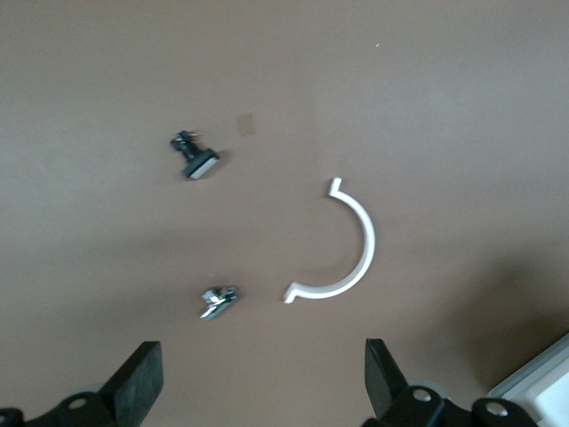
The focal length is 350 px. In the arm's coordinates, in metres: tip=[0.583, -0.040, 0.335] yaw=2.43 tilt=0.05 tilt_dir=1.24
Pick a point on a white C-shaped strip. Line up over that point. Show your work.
White C-shaped strip: at (369, 245)
Where the gripper would land: (275, 226)
Offset right in the image ≈ 0.138 m
Offset up in the image ≈ -0.028 m
Image right, in the arm's axes = (cos(yaw), sin(yaw)) = (cos(2.43), sin(2.43)) = (-0.757, 0.653)
Image up, in the arm's axes = (-sin(yaw), cos(yaw)) = (-0.653, -0.757)
Move = offset right * image right + offset up * image up = 0.138 * (-0.757, 0.653) + (-0.028) * (-0.653, -0.757) = (-0.086, 0.111) m
New position = tip + move = (0.583, -0.040) + (-0.086, 0.111) = (0.497, 0.071) m
Length of the move = sqrt((-0.086)^2 + 0.111^2) = 0.140 m
Lined up before moving (within 0.02 m)? 0.140 >= 0.02, so no
